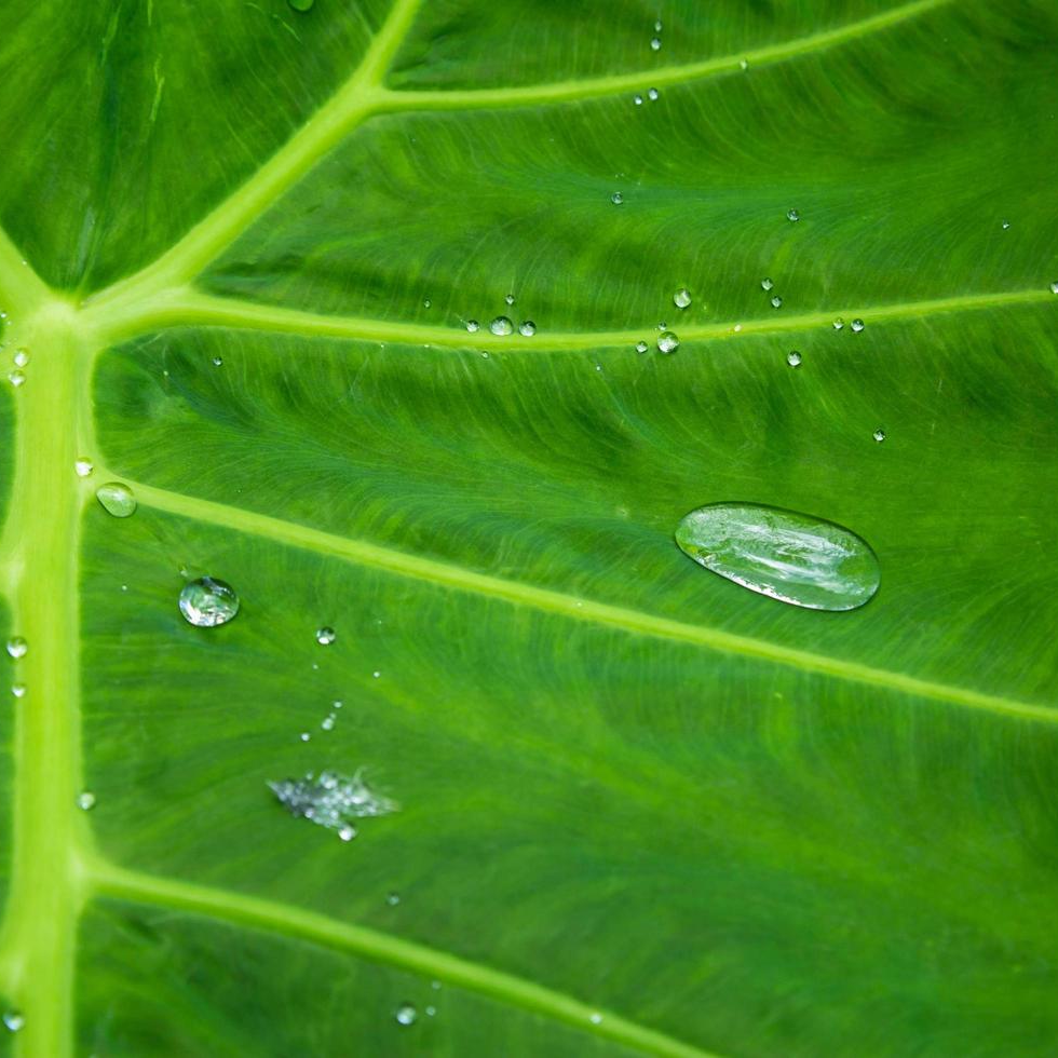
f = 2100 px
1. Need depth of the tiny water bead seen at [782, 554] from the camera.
22.0 centimetres
